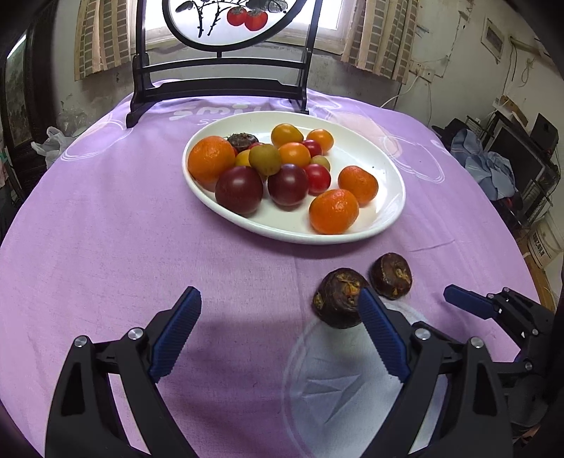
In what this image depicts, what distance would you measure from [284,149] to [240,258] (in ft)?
0.406

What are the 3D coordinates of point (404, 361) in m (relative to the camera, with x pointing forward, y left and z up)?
(0.058, -0.045, -0.046)

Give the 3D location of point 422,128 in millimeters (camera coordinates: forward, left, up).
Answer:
(478, -421, 306)

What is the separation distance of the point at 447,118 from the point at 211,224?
1517 millimetres

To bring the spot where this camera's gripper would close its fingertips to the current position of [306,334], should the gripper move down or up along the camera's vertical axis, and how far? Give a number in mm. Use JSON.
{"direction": "down", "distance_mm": 37}

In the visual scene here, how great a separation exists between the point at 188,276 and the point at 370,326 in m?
0.131

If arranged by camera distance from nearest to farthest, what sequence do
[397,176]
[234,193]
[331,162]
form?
[234,193] → [397,176] → [331,162]

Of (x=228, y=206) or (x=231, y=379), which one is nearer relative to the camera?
(x=231, y=379)

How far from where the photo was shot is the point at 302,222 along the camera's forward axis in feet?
0.643

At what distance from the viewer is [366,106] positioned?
0.469 meters

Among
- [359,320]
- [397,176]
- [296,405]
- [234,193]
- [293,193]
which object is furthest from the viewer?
[397,176]

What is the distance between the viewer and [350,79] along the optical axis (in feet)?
2.745

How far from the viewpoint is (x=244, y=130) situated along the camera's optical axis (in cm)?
28.3

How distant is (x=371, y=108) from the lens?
0.464 metres

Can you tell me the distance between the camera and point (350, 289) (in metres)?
0.141

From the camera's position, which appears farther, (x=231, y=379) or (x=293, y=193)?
(x=293, y=193)

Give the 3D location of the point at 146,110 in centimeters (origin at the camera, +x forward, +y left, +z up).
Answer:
(35.0, 28.6, 26.4)

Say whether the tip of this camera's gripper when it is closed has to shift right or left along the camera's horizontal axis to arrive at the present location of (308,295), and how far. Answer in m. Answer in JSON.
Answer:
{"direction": "right", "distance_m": 0.022}

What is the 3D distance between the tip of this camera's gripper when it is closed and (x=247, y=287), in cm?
3.5

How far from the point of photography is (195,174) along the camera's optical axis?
17.9 cm

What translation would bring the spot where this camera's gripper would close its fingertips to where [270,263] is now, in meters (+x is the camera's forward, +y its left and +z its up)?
(0.041, 0.006, 0.010)

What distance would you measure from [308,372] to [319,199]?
0.430ft

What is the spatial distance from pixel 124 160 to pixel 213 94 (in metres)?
0.236

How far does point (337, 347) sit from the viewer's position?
0.446 feet

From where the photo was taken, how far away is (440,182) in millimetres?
306

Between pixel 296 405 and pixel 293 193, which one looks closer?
pixel 296 405
